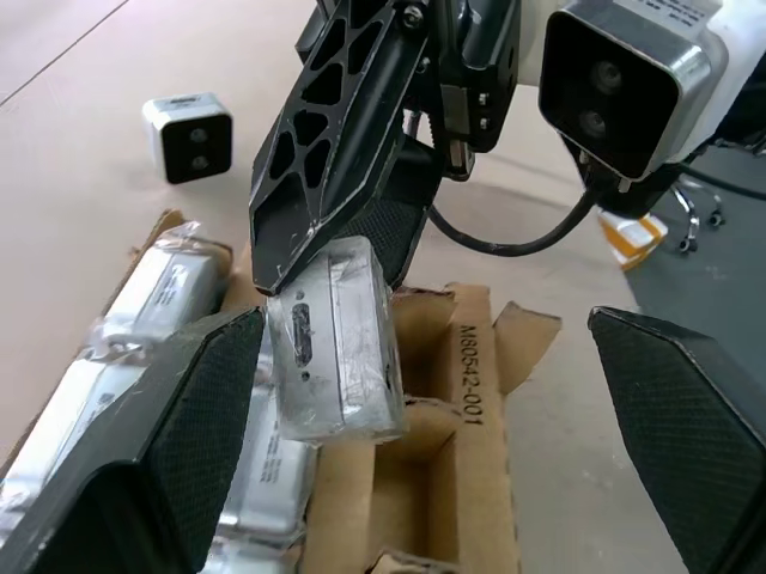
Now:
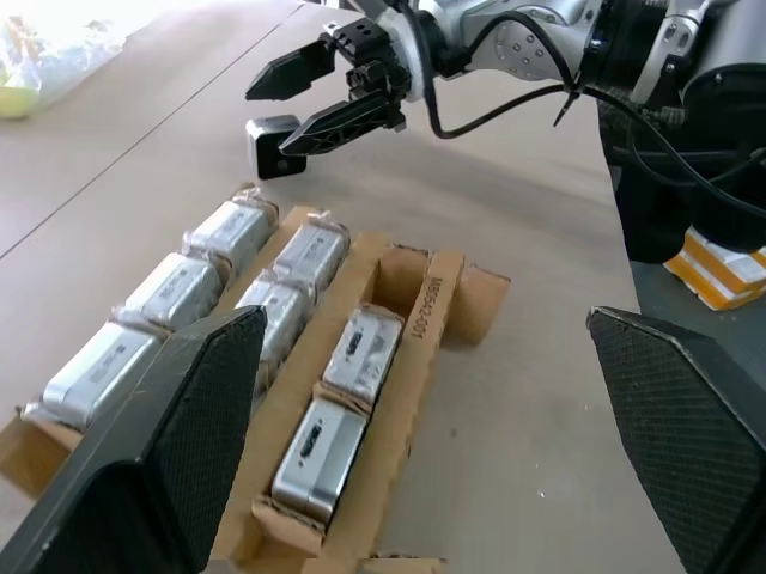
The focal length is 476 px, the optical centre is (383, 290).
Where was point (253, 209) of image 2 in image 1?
[195, 258]
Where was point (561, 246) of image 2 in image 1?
[553, 248]
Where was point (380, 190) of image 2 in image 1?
hidden
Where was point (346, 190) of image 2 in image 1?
hidden
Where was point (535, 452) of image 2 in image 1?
[622, 535]
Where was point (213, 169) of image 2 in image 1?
[100, 185]
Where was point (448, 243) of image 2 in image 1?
[436, 260]
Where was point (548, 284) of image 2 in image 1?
[557, 298]
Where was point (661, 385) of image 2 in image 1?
on the gripper
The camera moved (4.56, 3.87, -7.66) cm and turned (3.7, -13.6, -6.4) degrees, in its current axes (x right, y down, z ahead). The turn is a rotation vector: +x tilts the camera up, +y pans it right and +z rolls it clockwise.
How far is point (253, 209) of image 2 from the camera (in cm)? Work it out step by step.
In image 1: (195, 258)
Lens distortion: small
Corrected for the turn = (195, 258) rotated by (-3.7, 13.6, 6.4) degrees = (319, 276)
Shift in y = 276 - 209 = 67 px
Pixels from centre = 276 - 290 = -14 px
Depth = (focal length * move down - pixels from centre * move ahead) / shift = (476 * 3.87 - (-14) * (-7.66)) / 67 = (1842.12 - 107.24) / 67 = 1734.88 / 67 = 25.9 cm
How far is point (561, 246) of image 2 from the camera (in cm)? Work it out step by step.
In image 1: (553, 248)
Lens distortion: small
Corrected for the turn = (553, 248) rotated by (-3.7, 13.6, 6.4) degrees = (697, 304)
Shift in x = 697 - 561 = 136 px
Pixels from centre = 697 - 383 = 314 px
Depth = (focal length * move right - pixels from centre * move ahead) / shift = (476 * 4.56 - 314 * (-7.66)) / 136 = (2170.56 - (-2405.24)) / 136 = 4575.8 / 136 = 33.6 cm
